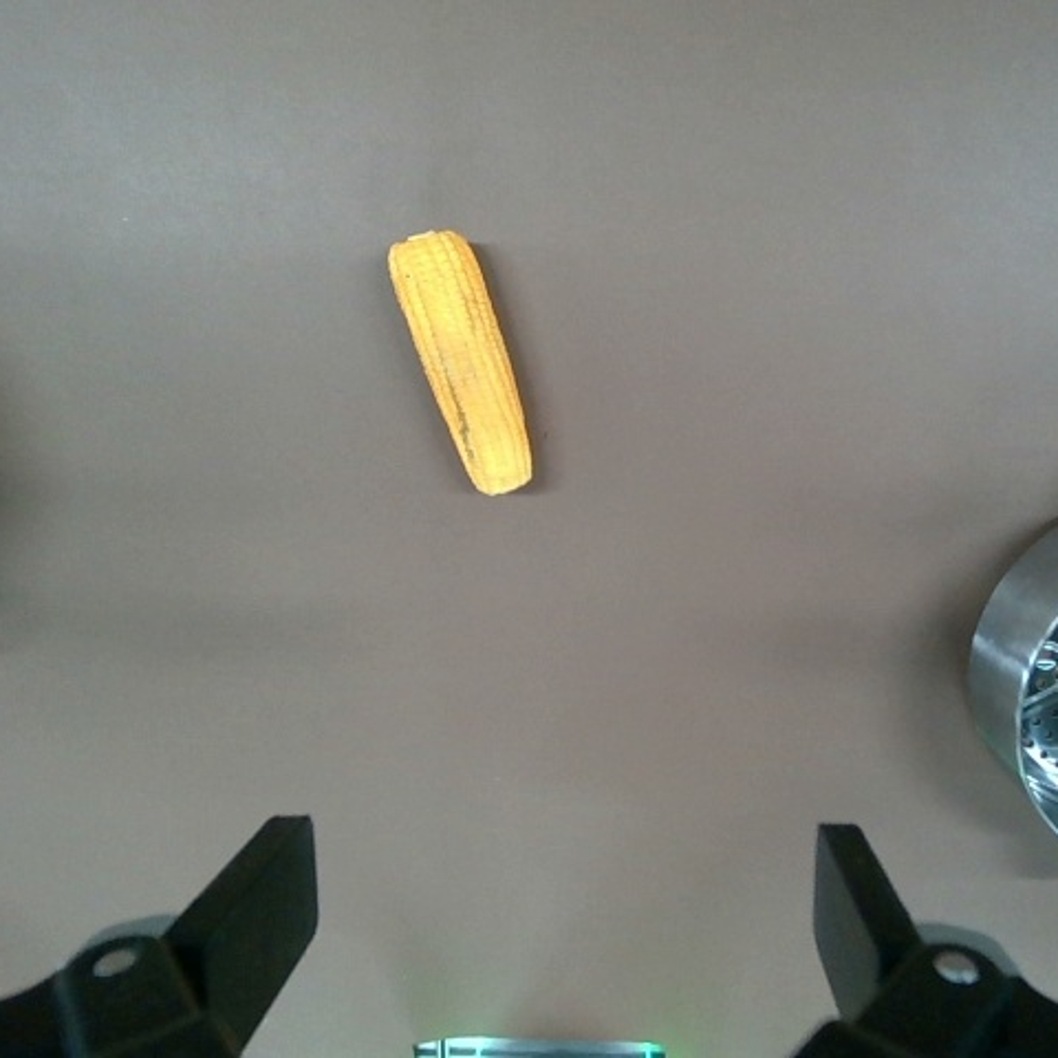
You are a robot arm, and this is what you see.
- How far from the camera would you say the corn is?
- Approx. 47.0cm
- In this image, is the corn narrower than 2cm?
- No
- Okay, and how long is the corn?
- Approx. 15.2cm
